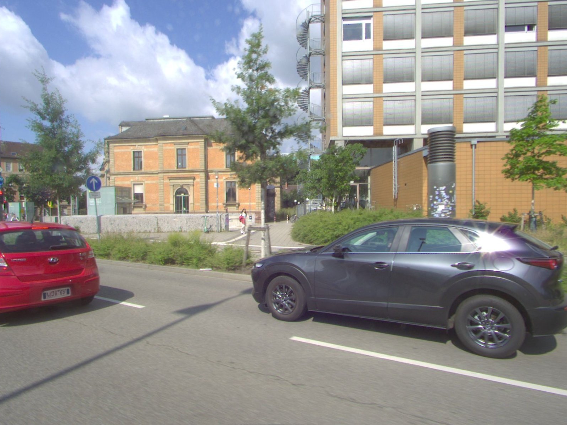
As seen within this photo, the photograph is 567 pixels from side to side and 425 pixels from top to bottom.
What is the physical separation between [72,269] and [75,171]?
481 inches

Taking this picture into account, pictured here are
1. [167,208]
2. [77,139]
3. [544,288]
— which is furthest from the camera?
[167,208]

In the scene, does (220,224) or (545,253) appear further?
(220,224)

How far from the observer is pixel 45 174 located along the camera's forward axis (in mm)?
14695

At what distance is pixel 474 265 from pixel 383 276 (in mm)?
1024

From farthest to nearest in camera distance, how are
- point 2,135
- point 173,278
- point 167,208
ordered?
point 167,208 → point 2,135 → point 173,278

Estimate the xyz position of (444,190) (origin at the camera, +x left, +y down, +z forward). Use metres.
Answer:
(-5.70, -0.74, 12.50)

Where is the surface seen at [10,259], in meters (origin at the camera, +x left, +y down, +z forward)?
(3.84, 0.63, 4.76)

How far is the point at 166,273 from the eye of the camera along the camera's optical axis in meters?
9.52

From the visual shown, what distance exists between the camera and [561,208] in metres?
18.5

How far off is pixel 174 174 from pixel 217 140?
1452 inches

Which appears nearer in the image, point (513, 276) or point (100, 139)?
point (513, 276)

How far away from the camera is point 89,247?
226 inches

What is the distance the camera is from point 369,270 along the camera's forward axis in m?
4.58

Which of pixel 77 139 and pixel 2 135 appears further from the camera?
pixel 2 135

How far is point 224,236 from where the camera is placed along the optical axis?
2177cm

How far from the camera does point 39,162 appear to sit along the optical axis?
15.4 metres

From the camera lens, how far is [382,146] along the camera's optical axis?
1295 inches

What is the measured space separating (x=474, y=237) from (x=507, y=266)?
0.43m

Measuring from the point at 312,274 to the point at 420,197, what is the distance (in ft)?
62.5

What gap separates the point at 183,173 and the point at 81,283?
39930 millimetres

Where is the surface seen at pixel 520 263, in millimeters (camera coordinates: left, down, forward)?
(-2485, 518, 3722)

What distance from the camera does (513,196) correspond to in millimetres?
18810
